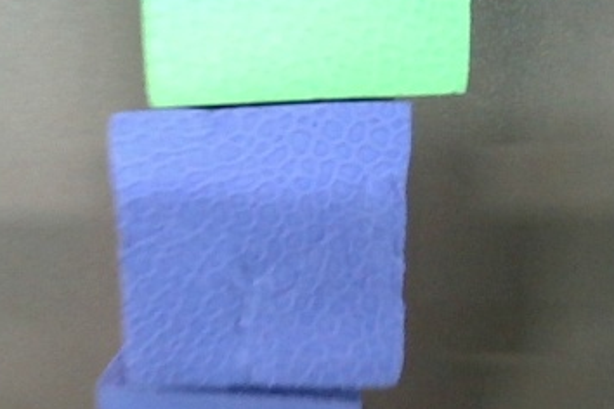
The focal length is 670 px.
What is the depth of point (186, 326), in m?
0.145
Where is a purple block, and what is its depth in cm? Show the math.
Pixel: (262, 214)
Edge pixels: (120, 252), (402, 244)
Apparent span = √((402 − 120)² + (252 − 244)²) = 282 px
True span ≈ 5.8 cm
Depth = focal length × true span / apparent span = 670 × 5.8 / 282 = 13.8 cm
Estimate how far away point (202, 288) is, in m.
0.142
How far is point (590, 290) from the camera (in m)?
0.193
